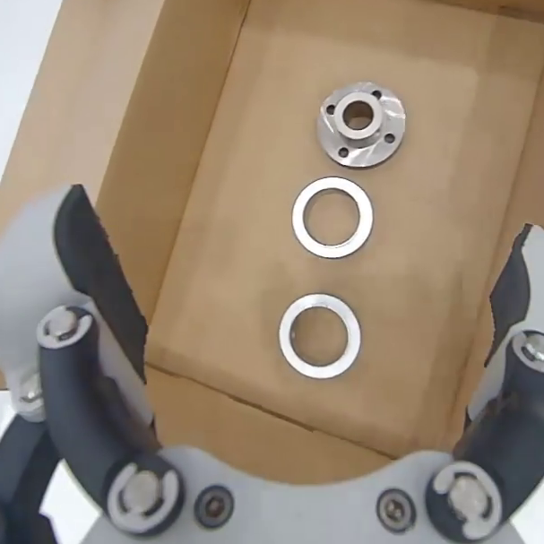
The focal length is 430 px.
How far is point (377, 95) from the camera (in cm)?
27.5
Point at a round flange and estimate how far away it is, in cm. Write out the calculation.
Location: (360, 125)
Edges: (317, 124), (404, 124)
Apparent span = 404 - 317 = 87 px
Physical span ~ 5.4 cm
Distance = focal length * physical span / apparent span = 430 * 5.4 / 87 = 26.7 cm
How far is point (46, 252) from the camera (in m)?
0.085
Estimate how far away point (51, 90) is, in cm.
42.4
